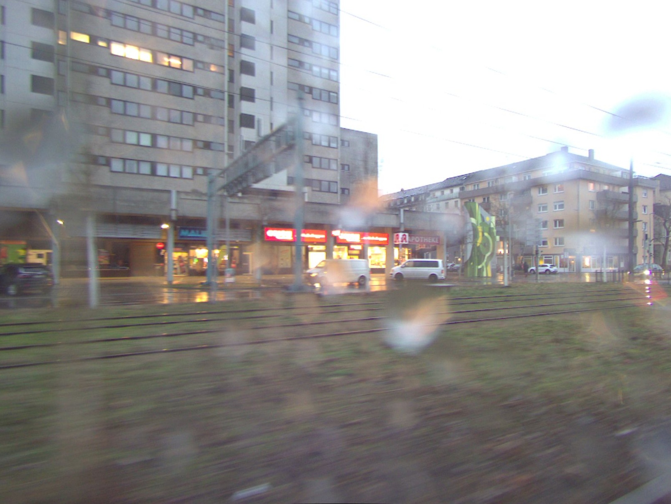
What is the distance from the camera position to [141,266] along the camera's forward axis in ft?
120

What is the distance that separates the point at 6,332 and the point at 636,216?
83.7m

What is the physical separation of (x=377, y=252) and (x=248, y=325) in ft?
160

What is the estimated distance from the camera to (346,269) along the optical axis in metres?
31.3

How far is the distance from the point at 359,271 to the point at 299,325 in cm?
2357

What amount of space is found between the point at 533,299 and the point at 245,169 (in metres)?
14.4

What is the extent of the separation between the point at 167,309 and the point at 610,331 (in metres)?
10.4

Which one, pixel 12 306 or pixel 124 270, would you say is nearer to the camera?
pixel 12 306

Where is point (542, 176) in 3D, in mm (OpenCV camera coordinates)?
(33971, -11864, 67342)

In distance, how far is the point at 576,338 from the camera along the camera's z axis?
23.8 feet

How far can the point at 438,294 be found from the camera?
53.5ft

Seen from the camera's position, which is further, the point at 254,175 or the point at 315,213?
the point at 315,213

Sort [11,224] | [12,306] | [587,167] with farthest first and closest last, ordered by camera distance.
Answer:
1. [587,167]
2. [11,224]
3. [12,306]

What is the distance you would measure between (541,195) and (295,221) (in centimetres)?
6387

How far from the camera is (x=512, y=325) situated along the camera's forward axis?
8254mm

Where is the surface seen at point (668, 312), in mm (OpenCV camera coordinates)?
(8525, 1483, 10395)

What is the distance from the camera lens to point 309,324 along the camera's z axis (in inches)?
339

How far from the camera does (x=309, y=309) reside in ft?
35.8

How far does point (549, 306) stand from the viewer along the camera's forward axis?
463 inches

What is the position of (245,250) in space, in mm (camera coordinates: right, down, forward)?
(-9683, -95, 44634)

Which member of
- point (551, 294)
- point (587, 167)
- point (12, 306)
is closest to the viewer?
point (12, 306)

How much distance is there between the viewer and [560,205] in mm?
65314

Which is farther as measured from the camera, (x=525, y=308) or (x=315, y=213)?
(x=315, y=213)
